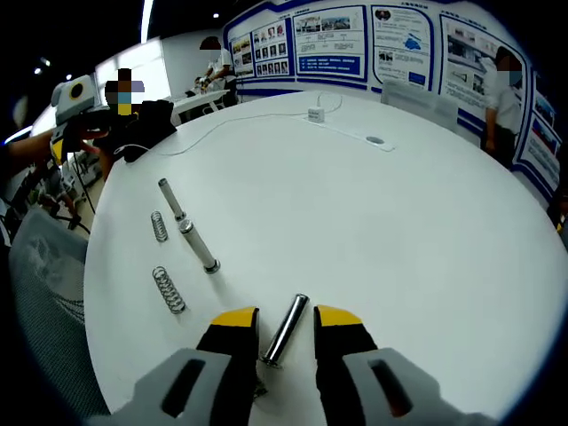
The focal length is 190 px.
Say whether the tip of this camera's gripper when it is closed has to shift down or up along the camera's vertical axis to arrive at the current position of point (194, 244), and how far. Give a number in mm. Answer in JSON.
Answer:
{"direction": "up", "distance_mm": 42}

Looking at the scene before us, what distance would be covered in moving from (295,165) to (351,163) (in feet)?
0.29

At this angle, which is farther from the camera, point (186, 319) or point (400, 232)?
point (400, 232)

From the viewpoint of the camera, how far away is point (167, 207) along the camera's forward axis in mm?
235

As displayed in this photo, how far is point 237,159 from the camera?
0.31 m

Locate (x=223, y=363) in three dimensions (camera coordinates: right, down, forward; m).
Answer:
(-0.024, 0.054, 0.052)

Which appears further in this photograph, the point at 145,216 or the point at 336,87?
the point at 336,87

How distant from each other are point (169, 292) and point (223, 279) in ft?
0.18

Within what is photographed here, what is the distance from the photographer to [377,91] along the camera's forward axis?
154.6 cm

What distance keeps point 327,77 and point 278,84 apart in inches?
43.33

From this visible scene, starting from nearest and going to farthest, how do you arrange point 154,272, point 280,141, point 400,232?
point 154,272, point 400,232, point 280,141

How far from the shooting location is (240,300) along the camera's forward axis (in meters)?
0.14

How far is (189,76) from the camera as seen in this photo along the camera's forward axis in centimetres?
289.9

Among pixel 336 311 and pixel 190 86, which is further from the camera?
pixel 190 86

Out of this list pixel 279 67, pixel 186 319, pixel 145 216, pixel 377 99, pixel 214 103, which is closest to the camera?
pixel 186 319

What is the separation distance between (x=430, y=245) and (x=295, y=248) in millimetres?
149

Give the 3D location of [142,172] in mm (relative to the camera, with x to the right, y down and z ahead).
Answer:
(-349, -114, 343)

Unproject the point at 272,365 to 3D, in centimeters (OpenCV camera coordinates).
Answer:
(-1.0, 9.9, 9.9)

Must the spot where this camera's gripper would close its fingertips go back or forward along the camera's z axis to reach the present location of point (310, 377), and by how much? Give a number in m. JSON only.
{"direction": "back", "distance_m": 0.032}

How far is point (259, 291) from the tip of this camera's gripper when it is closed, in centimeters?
3.3

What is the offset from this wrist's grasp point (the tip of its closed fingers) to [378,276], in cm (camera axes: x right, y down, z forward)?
(7.6, -1.2, 1.9)

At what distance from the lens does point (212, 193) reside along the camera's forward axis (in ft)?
0.81

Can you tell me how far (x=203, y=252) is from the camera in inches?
5.62

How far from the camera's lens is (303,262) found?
0.532 ft

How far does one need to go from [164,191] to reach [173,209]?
2.8cm

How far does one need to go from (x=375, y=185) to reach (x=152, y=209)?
33.1 cm

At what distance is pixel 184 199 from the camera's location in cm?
24.3
